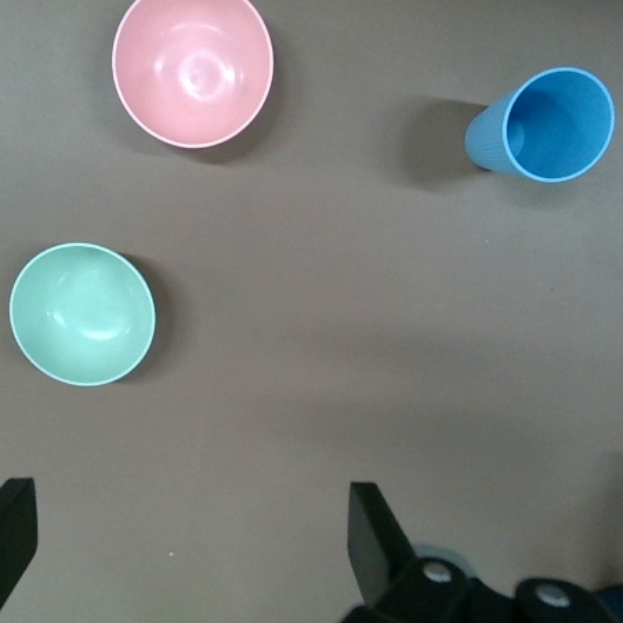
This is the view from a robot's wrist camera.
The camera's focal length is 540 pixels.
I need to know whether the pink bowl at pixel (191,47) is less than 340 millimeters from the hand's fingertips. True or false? false
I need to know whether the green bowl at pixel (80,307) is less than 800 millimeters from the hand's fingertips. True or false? true
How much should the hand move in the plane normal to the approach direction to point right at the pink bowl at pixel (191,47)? left by 23 millimeters; up by 247 millimeters
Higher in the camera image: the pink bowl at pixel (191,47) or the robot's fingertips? the pink bowl at pixel (191,47)
